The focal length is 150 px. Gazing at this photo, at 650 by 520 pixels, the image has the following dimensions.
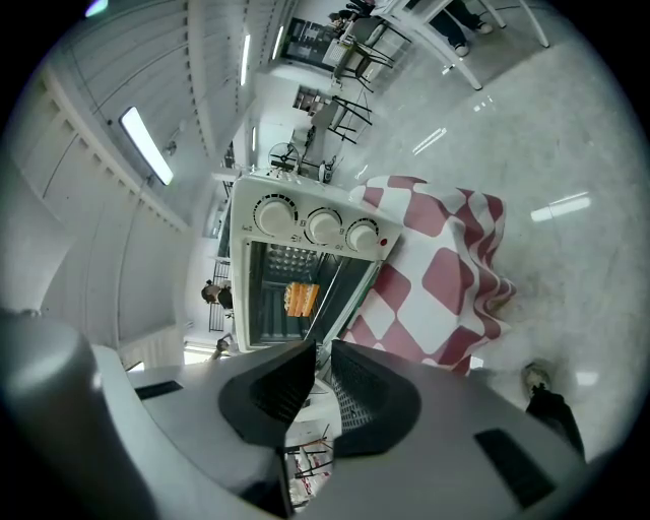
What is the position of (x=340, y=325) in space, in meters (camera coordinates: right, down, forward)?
(0.039, 0.151, 0.366)

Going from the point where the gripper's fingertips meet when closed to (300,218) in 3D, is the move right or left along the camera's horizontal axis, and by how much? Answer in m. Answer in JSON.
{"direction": "left", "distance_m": 0.024}

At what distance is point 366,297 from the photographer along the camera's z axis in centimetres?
32.7

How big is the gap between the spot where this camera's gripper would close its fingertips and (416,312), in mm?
178

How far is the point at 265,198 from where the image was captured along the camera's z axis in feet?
0.51

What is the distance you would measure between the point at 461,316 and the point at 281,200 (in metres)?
0.26

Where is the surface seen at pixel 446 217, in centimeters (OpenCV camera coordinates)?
(17.3, -6.8, 17.9)

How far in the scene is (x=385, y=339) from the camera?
0.834ft

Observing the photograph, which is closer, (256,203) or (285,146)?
(256,203)

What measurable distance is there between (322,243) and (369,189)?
0.26m

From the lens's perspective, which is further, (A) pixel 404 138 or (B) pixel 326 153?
(B) pixel 326 153

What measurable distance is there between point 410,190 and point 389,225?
0.10 m

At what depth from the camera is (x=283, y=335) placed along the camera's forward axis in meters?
0.41

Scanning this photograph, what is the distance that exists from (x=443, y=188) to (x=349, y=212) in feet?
0.61

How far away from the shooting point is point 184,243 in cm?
244.0

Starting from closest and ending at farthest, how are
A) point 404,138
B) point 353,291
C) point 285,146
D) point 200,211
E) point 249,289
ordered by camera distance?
point 249,289
point 353,291
point 404,138
point 200,211
point 285,146

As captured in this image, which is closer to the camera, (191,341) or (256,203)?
(256,203)

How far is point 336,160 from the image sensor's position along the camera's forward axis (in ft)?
9.14

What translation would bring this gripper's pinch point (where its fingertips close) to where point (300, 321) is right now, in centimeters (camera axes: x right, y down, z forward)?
(-7.3, 12.6, 35.8)

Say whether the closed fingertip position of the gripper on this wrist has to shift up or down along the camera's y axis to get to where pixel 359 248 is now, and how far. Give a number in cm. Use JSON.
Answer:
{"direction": "up", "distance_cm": 7.7}

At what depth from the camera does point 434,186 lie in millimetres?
215

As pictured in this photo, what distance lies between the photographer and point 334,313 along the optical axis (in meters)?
0.39

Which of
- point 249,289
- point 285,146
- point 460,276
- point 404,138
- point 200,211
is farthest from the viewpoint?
point 285,146

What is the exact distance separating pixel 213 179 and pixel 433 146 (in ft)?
13.69

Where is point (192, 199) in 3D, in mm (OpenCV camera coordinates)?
(-2879, -1423, 2531)

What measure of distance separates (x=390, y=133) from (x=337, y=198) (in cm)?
196.8

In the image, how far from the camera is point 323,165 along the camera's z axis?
2.98 m
